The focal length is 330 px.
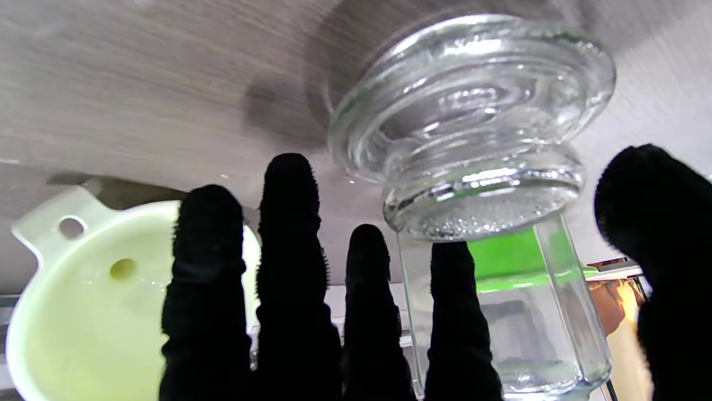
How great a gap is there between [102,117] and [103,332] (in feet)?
0.482

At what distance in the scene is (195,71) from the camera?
0.329 ft

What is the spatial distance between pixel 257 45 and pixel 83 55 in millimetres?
48

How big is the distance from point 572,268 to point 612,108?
11.0 cm

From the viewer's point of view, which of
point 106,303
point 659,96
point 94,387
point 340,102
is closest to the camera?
point 340,102

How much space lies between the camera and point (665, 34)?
0.109m

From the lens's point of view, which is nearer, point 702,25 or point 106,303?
point 702,25

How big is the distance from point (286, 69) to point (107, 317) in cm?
19.9

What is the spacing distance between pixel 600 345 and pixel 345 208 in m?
0.173

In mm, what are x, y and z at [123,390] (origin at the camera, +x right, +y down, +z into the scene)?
(-126, 103, 177)

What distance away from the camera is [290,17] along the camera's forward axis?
88 mm

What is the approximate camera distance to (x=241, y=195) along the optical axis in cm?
19.1

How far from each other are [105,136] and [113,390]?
140 mm

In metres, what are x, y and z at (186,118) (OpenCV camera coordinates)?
(-0.063, -0.030, 0.120)

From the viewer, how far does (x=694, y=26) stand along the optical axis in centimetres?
10.8

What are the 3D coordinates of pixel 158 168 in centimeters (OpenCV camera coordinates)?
(-9.1, -1.5, 15.1)

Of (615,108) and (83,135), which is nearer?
(83,135)

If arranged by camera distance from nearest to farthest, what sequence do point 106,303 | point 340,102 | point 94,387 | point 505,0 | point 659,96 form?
point 505,0 → point 340,102 → point 659,96 → point 94,387 → point 106,303

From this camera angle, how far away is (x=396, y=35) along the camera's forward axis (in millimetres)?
97

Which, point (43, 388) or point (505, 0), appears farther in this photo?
point (43, 388)

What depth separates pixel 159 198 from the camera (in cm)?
17.9

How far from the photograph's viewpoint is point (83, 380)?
166 mm

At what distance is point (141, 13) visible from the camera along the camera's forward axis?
81mm
